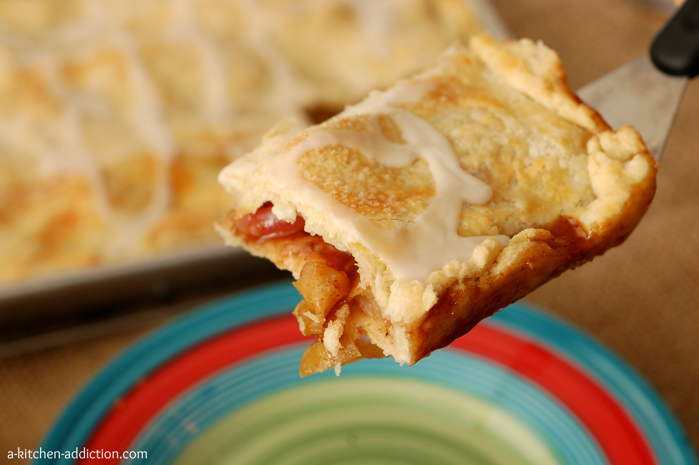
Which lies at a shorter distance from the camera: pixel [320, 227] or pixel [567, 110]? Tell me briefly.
I'd say pixel [320, 227].
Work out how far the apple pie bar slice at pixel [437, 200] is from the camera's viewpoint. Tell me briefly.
About 22.4 centimeters.
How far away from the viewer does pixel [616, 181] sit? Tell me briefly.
Looks like 23.7 centimeters.
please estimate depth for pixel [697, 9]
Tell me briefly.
About 27.2 centimeters.
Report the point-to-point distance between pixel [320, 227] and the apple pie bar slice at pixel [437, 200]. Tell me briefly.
About 2.6 centimeters.
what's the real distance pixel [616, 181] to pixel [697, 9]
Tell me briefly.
Around 6.7 centimeters, point to point.
